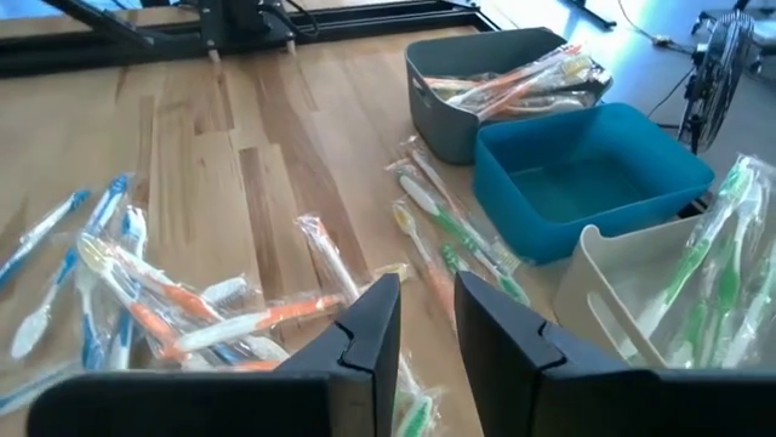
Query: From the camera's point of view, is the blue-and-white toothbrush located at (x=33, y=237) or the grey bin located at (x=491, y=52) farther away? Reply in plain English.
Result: The more distant is the grey bin.
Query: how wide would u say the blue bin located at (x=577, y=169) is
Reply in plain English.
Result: Best guess: 19.3 centimetres.
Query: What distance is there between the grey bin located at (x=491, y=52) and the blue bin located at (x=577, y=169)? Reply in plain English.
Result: Close to 17.8 centimetres.
